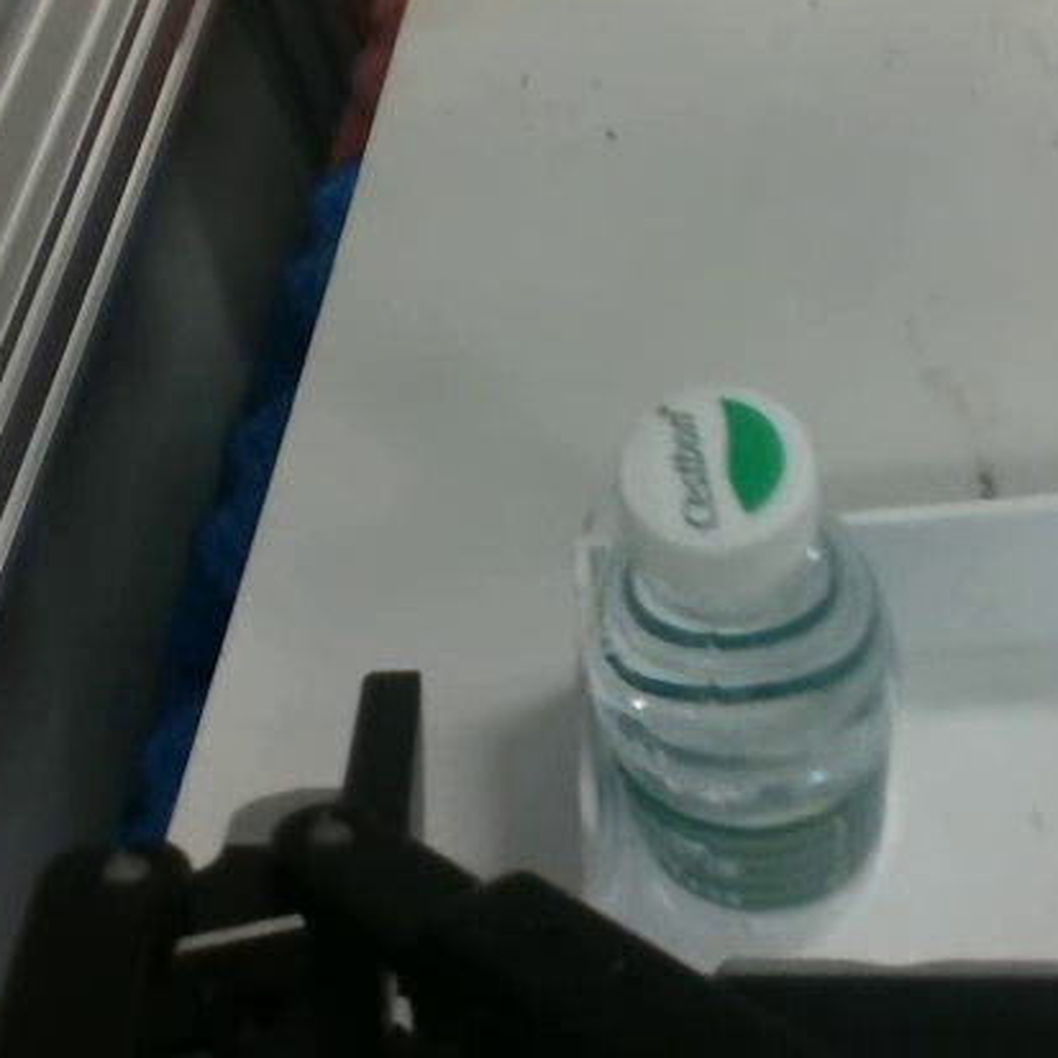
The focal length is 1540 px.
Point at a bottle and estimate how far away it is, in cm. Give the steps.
Location: (736, 654)
Endpoints: (582, 652), (892, 643)
Size in the image = √((892 − 582)² + (652 − 643)²) = 310 px
True size ≈ 5.9 cm
Depth = focal length × true size ÷ size in the image = 1540 × 5.9 ÷ 310 = 29.3 cm
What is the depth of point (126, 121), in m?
0.687
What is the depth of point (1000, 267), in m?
0.482
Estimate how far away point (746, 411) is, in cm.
24.9
